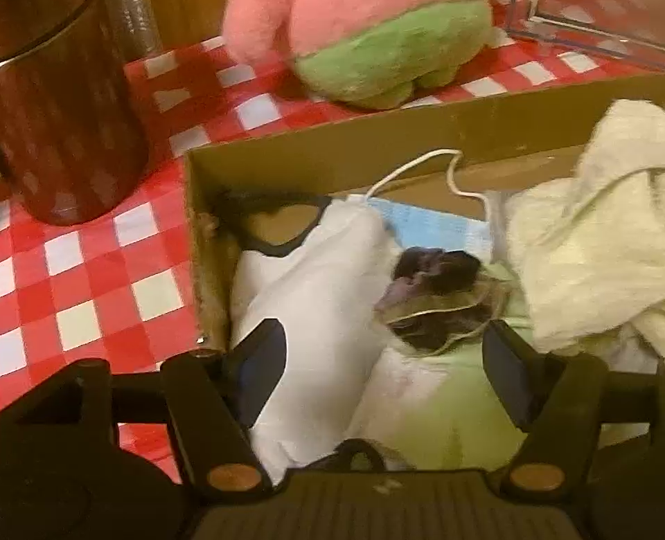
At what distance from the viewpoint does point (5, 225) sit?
0.324 meters

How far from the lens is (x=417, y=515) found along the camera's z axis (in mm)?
57

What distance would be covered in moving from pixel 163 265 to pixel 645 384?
0.923 ft

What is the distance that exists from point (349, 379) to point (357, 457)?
3.6cm

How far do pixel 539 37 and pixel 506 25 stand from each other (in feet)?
0.104

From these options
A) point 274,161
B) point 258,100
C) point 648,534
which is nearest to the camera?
point 648,534

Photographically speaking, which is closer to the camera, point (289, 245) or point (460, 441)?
point (460, 441)

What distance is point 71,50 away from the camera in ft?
0.777

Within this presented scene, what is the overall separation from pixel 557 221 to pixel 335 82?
0.560 ft

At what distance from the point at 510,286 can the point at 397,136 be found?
0.376ft

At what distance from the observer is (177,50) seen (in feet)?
1.345

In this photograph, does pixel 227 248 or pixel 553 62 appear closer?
pixel 227 248

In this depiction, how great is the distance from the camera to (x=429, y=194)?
31.8 centimetres

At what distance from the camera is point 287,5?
0.956 feet

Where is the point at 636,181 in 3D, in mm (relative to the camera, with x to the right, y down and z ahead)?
(157, -43, 233)

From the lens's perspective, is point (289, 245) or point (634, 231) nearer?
point (634, 231)

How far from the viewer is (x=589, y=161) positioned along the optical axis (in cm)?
24.1

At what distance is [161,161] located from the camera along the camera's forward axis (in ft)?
1.149

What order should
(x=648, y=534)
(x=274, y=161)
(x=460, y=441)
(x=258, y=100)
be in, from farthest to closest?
(x=258, y=100), (x=274, y=161), (x=460, y=441), (x=648, y=534)

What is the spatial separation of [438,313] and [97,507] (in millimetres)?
171

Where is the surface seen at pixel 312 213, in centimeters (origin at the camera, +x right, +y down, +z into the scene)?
(-1.3, -3.4, 31.2)

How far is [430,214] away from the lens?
310 millimetres

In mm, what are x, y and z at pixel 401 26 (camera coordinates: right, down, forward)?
(41, -150, 292)
